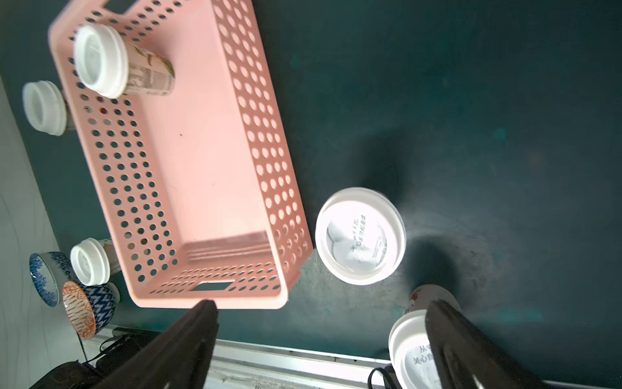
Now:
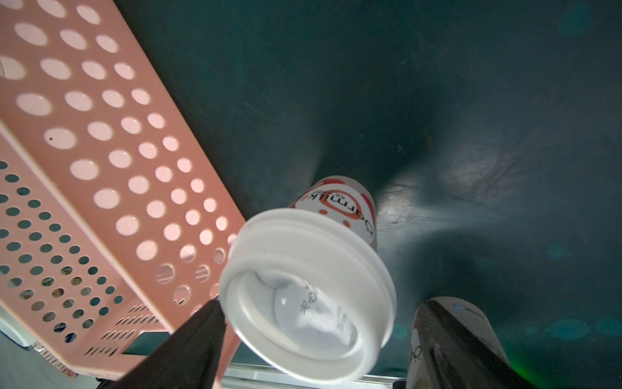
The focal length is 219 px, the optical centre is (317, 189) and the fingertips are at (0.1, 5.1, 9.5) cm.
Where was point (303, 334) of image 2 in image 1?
[350, 262]
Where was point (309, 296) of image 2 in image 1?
[356, 243]
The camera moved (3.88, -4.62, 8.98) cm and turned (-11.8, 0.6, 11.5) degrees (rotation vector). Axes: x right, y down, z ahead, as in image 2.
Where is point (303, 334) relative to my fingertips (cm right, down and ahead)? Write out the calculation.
Match in image 1: (350, 262)
Lens distortion: small
With the camera's turn undone = (350, 262) rotated by (11.8, -0.6, -11.5) degrees = (355, 207)
Disparity in y = 207 - 334 = -127 px
Pixels from centre = 207 - 189 = 18 px
Depth = (focal length * move down - pixels from centre * move ahead) / disparity = (219 * (-4.62) - 18 * 8.98) / (-127) = (-1011.78 - 161.64) / (-127) = -1173.42 / (-127) = 9.2 cm
Right of the camera ~ -0.6 cm
Down from the camera ~ 5.7 cm
From the fingertips = (right, down, depth) - fingertips = (-0.6, 5.7, 9.2) - (0.1, 5.1, 9.5) = (-0.7, 0.6, -0.3) cm
Between the fingers? yes
